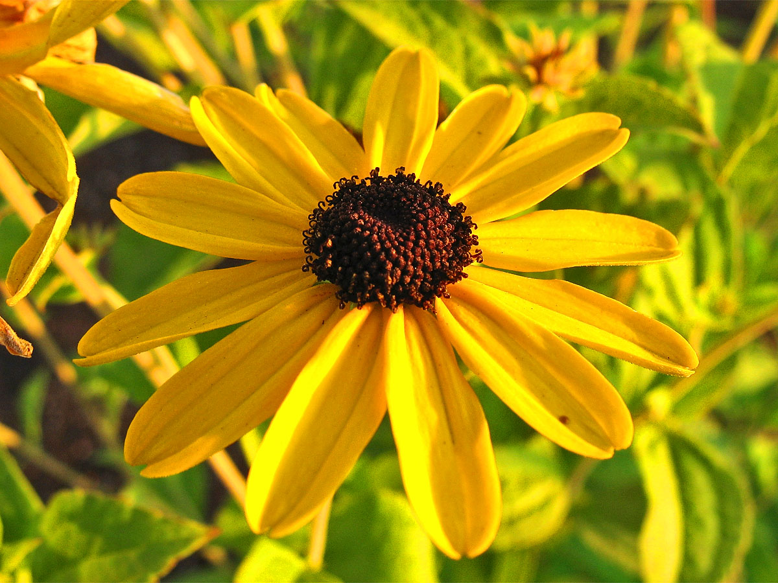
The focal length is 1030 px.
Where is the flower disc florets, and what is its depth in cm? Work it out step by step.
Pixel: (389, 240)
Edges: (303, 234), (480, 251)
Size in pixels = √((480 - 303)² + (251 - 234)²) = 178 px
Physical size ≈ 2.0 cm
Depth = focal length · physical size / size in pixels = 1030 · 2.0 / 178 = 11.6 cm
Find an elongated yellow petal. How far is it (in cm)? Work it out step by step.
Pixel: (441, 438)
Edges: (401, 307), (471, 554)
Size in pixels = √((471 - 401)² + (554 - 307)²) = 257 px
Physical size ≈ 2.7 cm
Depth = focal length · physical size / size in pixels = 1030 · 2.7 / 257 = 10.8 cm
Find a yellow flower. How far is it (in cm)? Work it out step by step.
Pixel: (366, 272)
Edges: (82, 342), (674, 253)
Size in pixels = √((674 - 82)² + (342 - 253)²) = 599 px
Physical size ≈ 6.8 cm
Depth = focal length · physical size / size in pixels = 1030 · 6.8 / 599 = 11.7 cm
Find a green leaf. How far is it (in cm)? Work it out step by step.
Pixel: (639, 104)
Edges: (587, 89), (701, 123)
Size in pixels = √((701 - 587)² + (123 - 89)²) = 119 px
Physical size ≈ 1.7 cm
Depth = focal length · physical size / size in pixels = 1030 · 1.7 / 119 = 14.7 cm
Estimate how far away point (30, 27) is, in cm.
11.5
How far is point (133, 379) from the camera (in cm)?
14.9
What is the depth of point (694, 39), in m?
0.169
